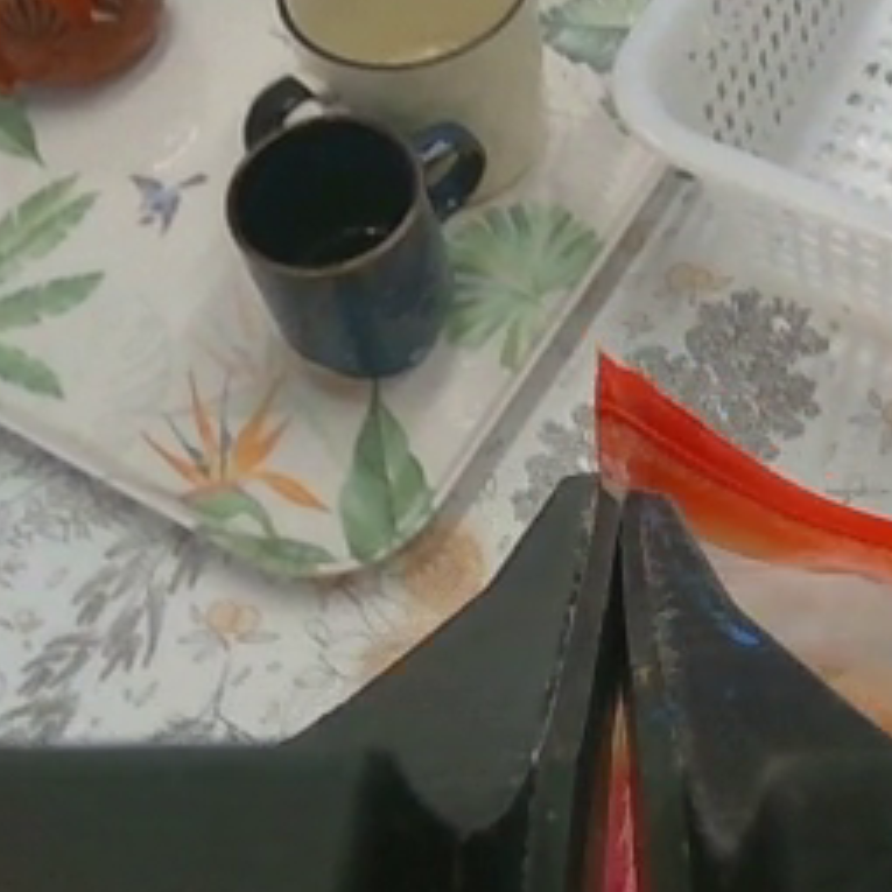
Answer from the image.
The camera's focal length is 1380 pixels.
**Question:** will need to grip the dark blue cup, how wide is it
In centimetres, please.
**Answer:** 7.3 cm

